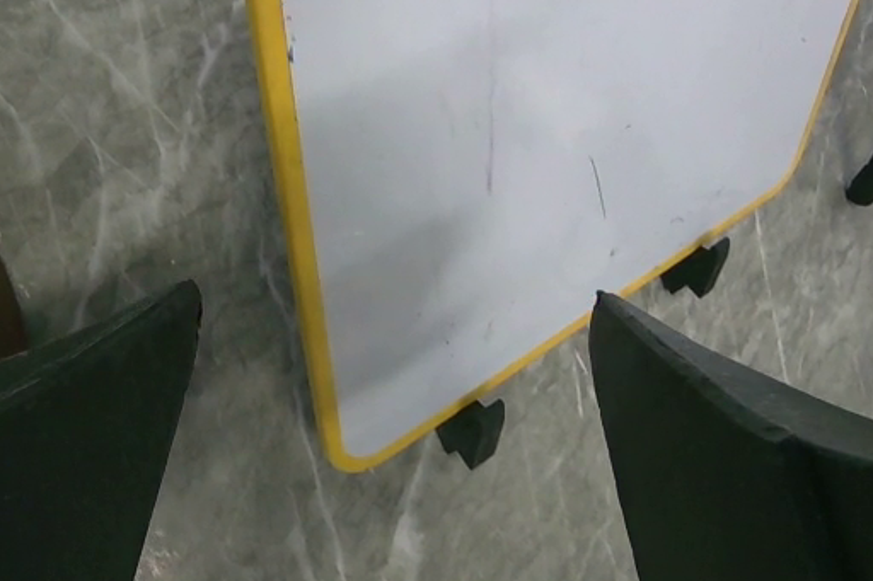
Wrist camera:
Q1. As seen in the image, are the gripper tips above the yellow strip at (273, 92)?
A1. No.

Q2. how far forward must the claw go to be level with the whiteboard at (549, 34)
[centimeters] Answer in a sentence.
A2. Along where the gripper points, the separation between its tips and the whiteboard at (549, 34) is 7.7 centimeters.

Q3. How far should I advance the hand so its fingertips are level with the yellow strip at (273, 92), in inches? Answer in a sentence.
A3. Along where the gripper points, the separation between its tips and the yellow strip at (273, 92) is 1.1 inches.

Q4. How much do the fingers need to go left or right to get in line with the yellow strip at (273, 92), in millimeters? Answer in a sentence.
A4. The lateral shift required before the jaws line up with the yellow strip at (273, 92) is 25 millimeters to the left.

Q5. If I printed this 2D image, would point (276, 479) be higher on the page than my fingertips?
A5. No.

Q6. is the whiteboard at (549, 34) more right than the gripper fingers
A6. yes

